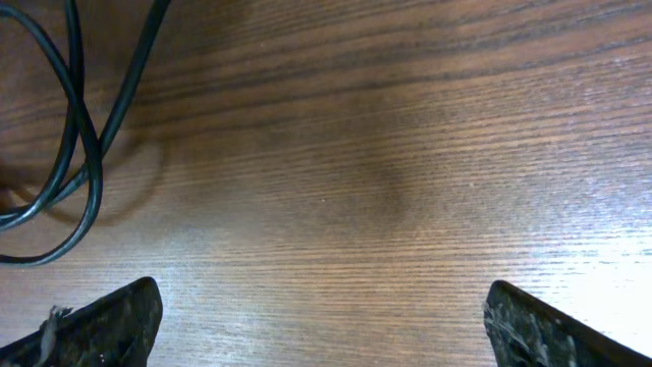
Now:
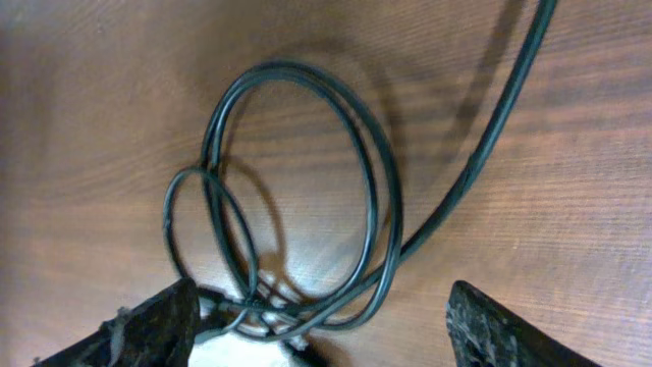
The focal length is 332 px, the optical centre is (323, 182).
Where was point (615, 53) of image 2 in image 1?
[379, 24]
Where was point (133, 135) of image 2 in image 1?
out of view
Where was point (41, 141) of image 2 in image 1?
out of view
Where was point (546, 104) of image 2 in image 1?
[334, 69]
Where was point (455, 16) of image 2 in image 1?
out of view
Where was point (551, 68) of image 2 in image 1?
[335, 36]
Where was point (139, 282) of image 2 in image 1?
out of view
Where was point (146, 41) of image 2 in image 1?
out of view
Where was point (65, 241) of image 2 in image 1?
out of view
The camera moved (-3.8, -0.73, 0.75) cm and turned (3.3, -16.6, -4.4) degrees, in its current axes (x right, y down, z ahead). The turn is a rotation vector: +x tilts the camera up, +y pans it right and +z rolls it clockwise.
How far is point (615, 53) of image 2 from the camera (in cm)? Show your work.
Same point in image 1: (379, 24)
Lens distortion: small
With the camera's turn undone = (379, 24) rotated by (-3.3, 16.6, 4.4) degrees = (496, 41)
Shift in x = 496 - 615 = -119 px
Pixels from centre = 496 - 323 = 173 px
Depth = (focal length * move right - pixels from centre * move ahead) / shift = (332 * (-3.8) - 173 * 0.75) / (-119) = (-1261.6 - 129.75) / (-119) = -1391.35 / (-119) = 11.7 cm
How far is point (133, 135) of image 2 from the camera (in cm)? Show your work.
Same point in image 1: out of view, so can't triangulate
Depth: about 30.3 cm
